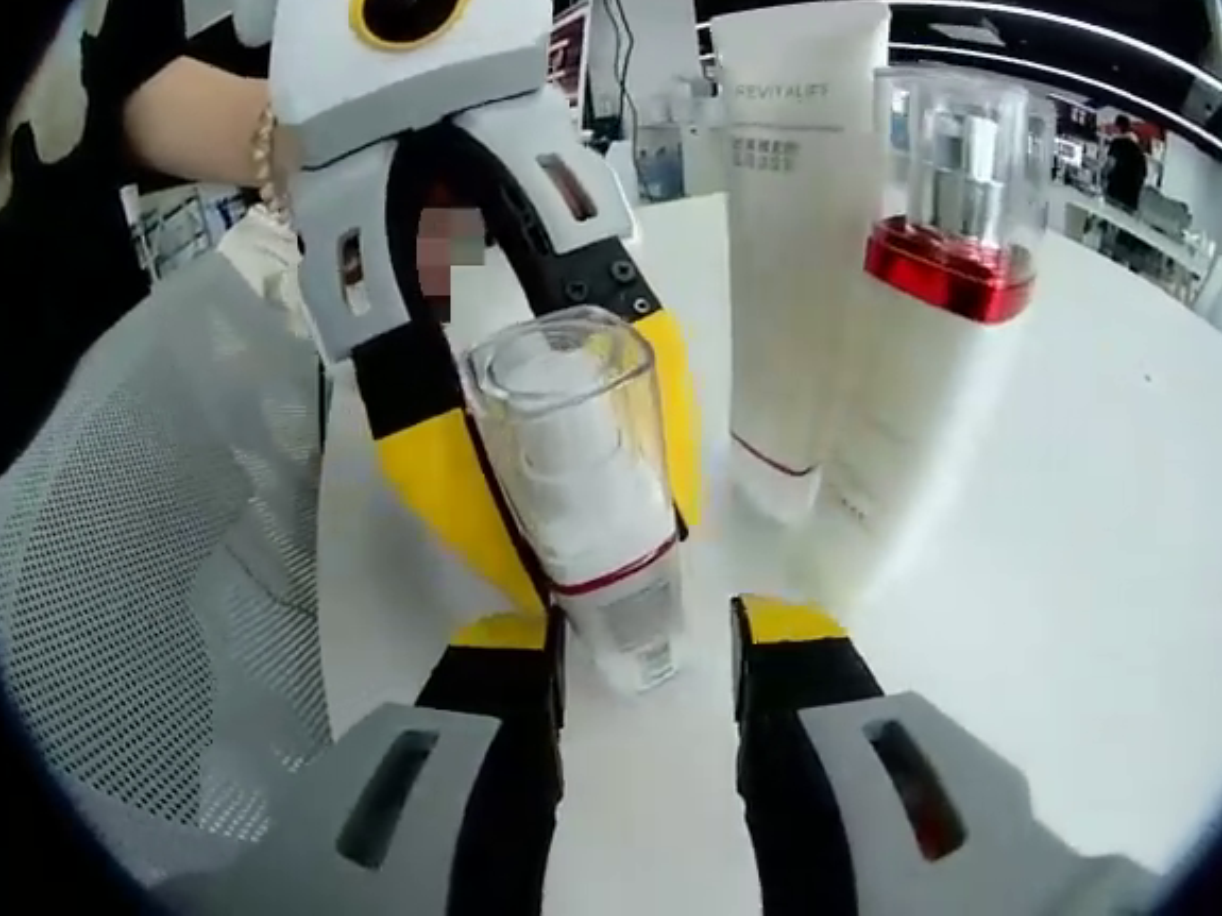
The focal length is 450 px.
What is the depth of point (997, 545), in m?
0.149
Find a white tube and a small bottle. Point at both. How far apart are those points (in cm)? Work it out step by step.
White tube: at (798, 64), depth ≈ 8.9 cm
Small bottle: at (562, 394), depth ≈ 6.6 cm
Difference across the image ≈ 10.4 cm
Depth difference = 8.9 − 6.6 = 2.3 cm
Total distance = √(difference across the image² + depth difference²) = √(10.4² + 2.3²) = 10.7 cm
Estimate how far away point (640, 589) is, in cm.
8.8
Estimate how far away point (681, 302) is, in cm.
36.6
